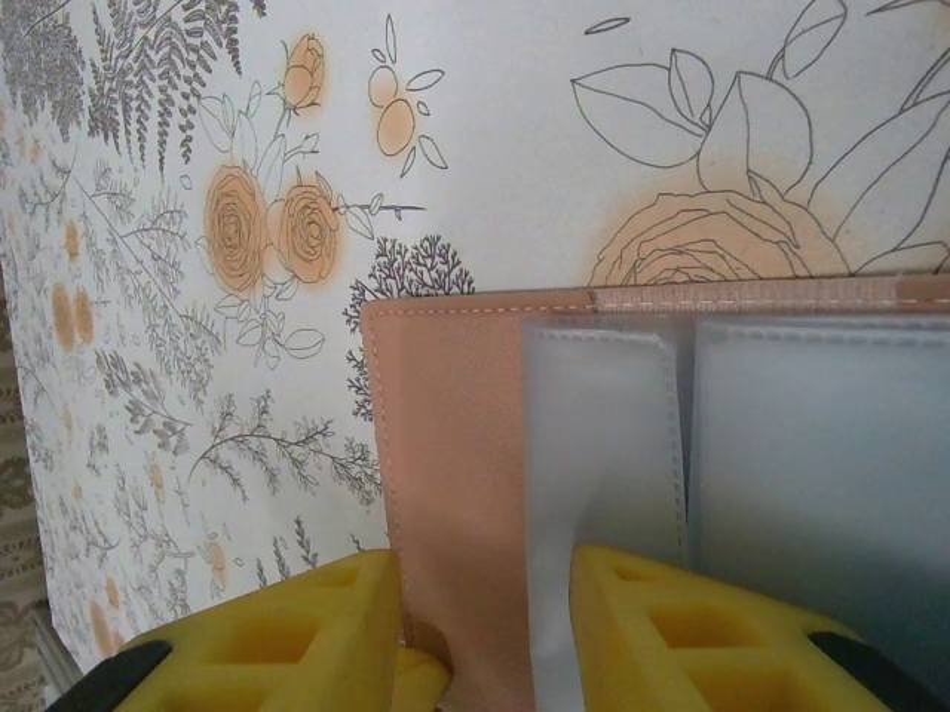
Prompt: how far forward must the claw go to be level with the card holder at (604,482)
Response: 0.8 cm

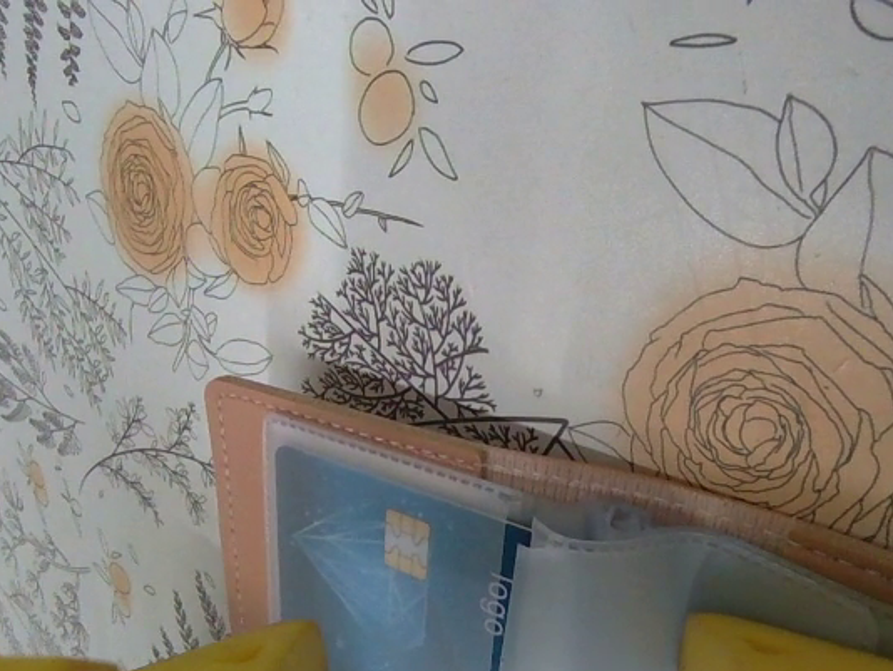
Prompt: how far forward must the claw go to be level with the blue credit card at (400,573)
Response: 2.0 cm

